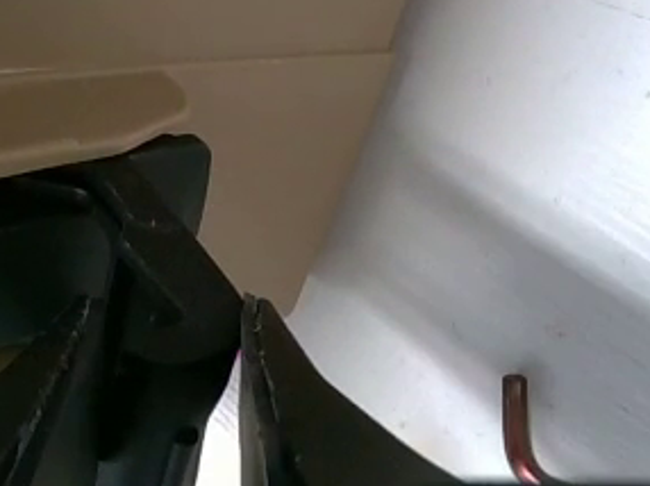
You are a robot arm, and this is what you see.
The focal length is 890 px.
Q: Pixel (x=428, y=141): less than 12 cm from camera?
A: Nope
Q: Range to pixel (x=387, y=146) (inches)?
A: 10.9 in
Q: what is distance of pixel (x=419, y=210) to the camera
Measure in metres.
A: 0.274 m
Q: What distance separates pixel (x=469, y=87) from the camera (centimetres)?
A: 25.4 cm
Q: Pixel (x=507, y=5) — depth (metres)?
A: 0.242 m
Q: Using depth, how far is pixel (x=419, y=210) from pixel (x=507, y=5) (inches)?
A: 2.6 in
